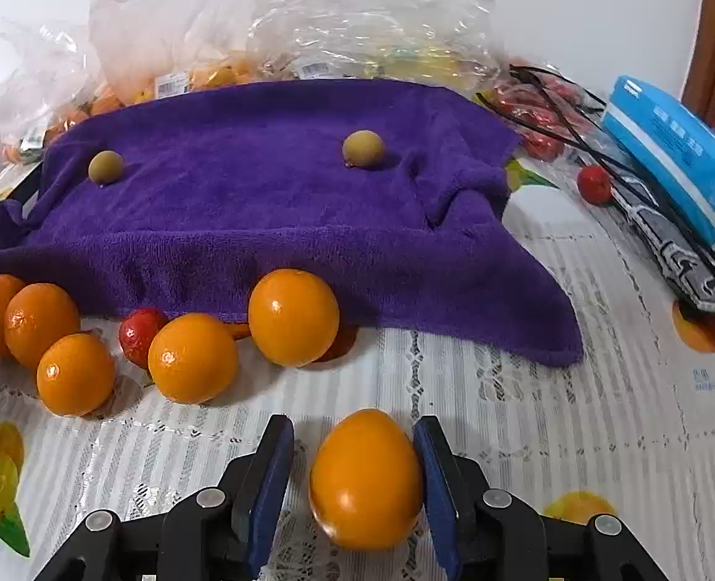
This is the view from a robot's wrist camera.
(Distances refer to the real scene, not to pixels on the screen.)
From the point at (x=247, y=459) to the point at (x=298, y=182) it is 16.7 centimetres.
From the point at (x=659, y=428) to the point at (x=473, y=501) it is 11.0 centimetres.
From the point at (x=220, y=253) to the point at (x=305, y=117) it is 18.9 centimetres.
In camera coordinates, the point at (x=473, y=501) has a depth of 7.2 centimetres.
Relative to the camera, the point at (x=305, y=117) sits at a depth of 27.9 centimetres.
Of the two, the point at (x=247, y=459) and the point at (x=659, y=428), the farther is the point at (x=659, y=428).
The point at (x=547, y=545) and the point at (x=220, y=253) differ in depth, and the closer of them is the point at (x=547, y=545).
